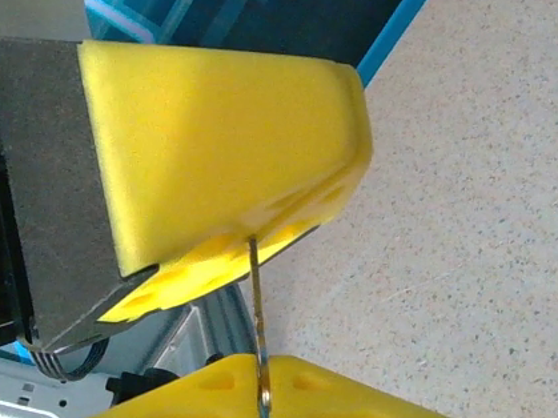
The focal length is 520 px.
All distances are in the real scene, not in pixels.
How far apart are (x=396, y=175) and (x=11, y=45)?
18.15 inches

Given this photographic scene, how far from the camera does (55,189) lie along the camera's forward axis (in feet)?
0.271

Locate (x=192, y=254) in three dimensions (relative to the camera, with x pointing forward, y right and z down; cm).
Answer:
(7.5, -1.3, 0.7)

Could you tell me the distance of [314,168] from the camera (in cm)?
7.2

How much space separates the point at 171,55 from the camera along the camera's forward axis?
0.071 metres

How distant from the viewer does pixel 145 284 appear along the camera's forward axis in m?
0.078

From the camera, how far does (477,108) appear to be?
46.4 centimetres

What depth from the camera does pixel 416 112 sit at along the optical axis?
1.763 ft

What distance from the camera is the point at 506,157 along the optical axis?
1.351ft

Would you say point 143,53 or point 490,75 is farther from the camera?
point 490,75

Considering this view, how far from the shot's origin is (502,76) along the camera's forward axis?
45.5 centimetres

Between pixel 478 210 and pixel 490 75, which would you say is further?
pixel 490 75

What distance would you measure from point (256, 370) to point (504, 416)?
29.3 centimetres

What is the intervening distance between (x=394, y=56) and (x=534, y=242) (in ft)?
1.116

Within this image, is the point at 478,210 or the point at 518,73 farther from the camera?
the point at 518,73

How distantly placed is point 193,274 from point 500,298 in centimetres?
32.0

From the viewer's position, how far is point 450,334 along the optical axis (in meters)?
0.381

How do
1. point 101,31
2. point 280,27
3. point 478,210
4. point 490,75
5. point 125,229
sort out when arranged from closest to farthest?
point 125,229 < point 478,210 < point 490,75 < point 101,31 < point 280,27

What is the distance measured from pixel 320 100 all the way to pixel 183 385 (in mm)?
47

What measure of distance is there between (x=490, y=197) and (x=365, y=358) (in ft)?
0.539

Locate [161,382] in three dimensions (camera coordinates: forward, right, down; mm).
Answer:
(451, -101, 150)

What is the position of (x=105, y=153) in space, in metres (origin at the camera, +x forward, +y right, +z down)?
(0.071, -0.024, -0.008)

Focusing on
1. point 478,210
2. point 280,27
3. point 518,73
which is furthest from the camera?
point 280,27
